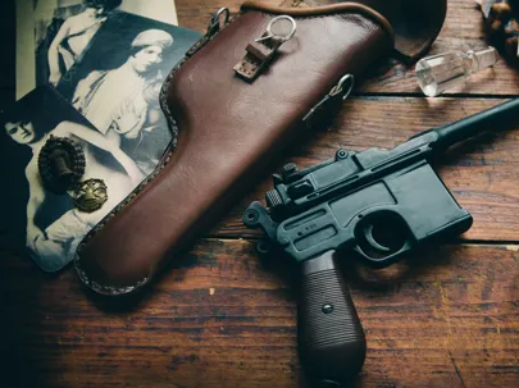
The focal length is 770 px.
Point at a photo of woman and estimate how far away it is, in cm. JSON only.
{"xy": [60, 208], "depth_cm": 62.8}
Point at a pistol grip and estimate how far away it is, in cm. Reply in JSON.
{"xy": [328, 324], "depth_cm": 54.6}
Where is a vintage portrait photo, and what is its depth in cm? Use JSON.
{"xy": [127, 82], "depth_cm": 68.2}
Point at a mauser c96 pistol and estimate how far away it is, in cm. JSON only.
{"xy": [367, 224], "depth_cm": 60.4}
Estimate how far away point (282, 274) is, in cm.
61.2
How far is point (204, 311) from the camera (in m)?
0.602
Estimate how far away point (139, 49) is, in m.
0.695
